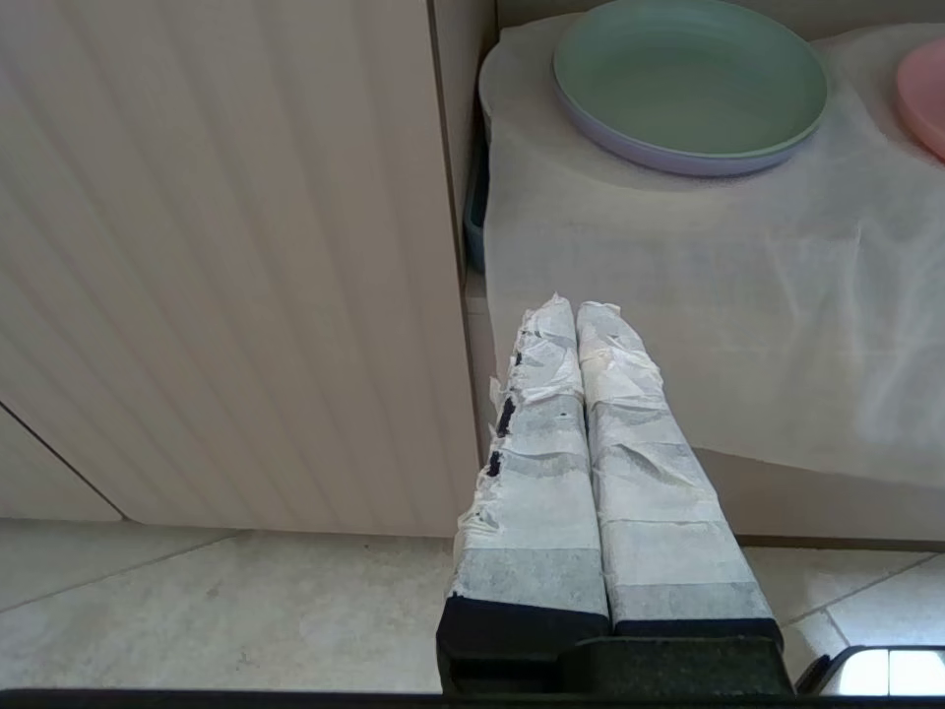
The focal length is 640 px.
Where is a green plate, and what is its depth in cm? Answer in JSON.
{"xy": [688, 72], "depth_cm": 47.7}
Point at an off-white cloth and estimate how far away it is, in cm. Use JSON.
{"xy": [889, 311], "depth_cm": 41.0}
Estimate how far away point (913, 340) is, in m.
0.422
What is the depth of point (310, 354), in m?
0.442
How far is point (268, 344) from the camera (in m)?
0.434
